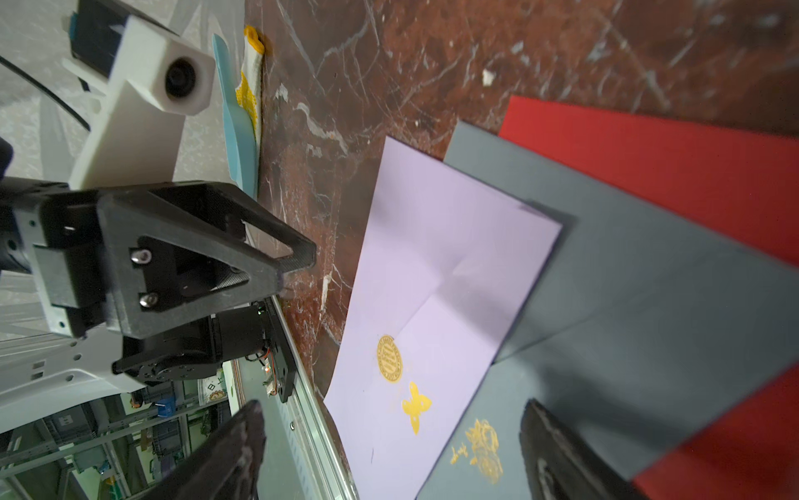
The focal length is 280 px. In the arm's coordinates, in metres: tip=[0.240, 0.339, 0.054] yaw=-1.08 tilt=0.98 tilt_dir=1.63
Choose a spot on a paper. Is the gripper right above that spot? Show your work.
Paper: pixel (456, 243)
Going straight down, the gripper lands at: (475, 371)
Error right in the image: about -0.012 m
Error up in the image: about 0.051 m
Image right, in the arm's axes = (cos(yaw), sin(yaw)) = (cos(-1.08), sin(-1.08)) = (0.471, -0.882)
Image up, in the arm's axes = (-sin(yaw), cos(yaw)) = (0.882, 0.471)
Move = error right * image right + error up * image up = -0.012 * (0.471, -0.882) + 0.051 * (0.882, 0.471) = (0.039, 0.035) m
New position = tip + move = (0.240, 0.339) + (0.039, 0.035) = (0.279, 0.374) m
Length of the move = sqrt(0.039^2 + 0.035^2) = 0.052 m
Lined up (within 0.02 m)? 0.052 >= 0.02, so no
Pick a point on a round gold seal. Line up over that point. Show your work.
Round gold seal: pixel (389, 360)
Going straight down, the gripper lands at: (475, 371)
Error right in the image: about -0.064 m
Error up in the image: about -0.020 m, after correcting for the viewing angle (in raw pixels, the point is above the landing spot)
Image right, in the arm's axes = (cos(yaw), sin(yaw)) = (cos(-1.08), sin(-1.08)) = (0.471, -0.882)
Image up, in the arm's axes = (-sin(yaw), cos(yaw)) = (0.882, 0.471)
Move = error right * image right + error up * image up = -0.064 * (0.471, -0.882) + (-0.020) * (0.882, 0.471) = (-0.048, 0.047) m
New position = tip + move = (0.240, 0.339) + (-0.048, 0.047) = (0.192, 0.386) m
Length of the move = sqrt((-0.048)^2 + 0.047^2) = 0.067 m
Already lined up (within 0.02 m)? 0.067 >= 0.02, so no
